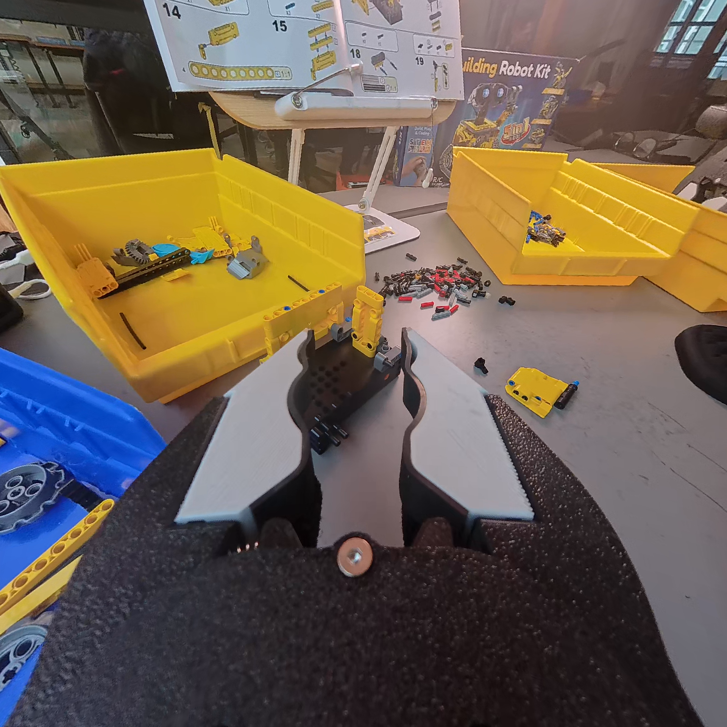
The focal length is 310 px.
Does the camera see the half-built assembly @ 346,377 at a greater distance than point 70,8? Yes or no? No.
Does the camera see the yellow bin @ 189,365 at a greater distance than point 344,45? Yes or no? No.
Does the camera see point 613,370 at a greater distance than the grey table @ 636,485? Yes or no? Yes.
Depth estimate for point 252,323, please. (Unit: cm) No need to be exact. About 23 cm.
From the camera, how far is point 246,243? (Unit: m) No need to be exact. About 0.41 m.
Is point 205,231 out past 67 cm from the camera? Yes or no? No.
